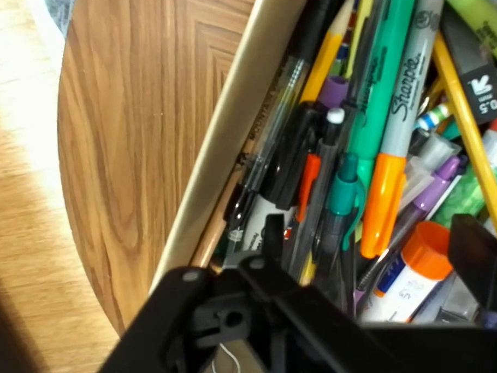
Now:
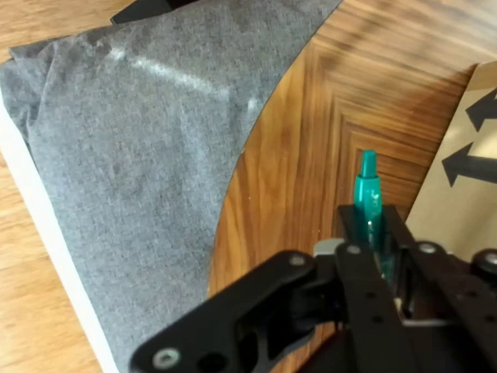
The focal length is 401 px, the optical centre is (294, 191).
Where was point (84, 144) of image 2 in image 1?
hidden
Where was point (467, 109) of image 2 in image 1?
out of view
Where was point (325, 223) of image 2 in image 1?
[167, 104]
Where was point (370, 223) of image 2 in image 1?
moved
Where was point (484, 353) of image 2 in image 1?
on the gripper
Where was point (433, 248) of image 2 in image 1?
on the gripper
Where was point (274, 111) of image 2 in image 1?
out of view
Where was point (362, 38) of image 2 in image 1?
out of view
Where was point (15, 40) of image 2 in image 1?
out of view
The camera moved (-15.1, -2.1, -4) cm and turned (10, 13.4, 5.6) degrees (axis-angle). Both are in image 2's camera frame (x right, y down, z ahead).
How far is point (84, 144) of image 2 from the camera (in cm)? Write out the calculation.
Same point in image 1: hidden, so can't triangulate
Estimated depth ≈ 68.0 cm
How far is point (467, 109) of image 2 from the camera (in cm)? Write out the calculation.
Same point in image 1: out of view, so can't triangulate
Estimated depth ≈ 24.3 cm
